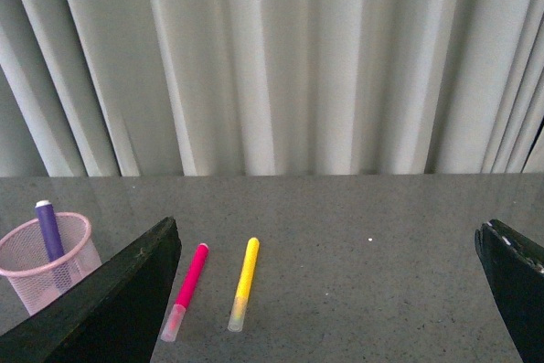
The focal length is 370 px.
How far should the end effector advance along its axis to be level with the pink pen? Use a full sentence.
The along-axis distance from the fingertips to the pink pen works out to 0.201m.
Checking alignment with the pink pen: does the arm go left or right? Use a full sentence.
To bring the tool in line with the pink pen, nudge it left.
Give the up/down error between the gripper's forward axis and the pink pen, measured in the wrist camera view. Use a full sentence.
Relative to where the jaws point in the wrist view, the pink pen is 0.285m down.
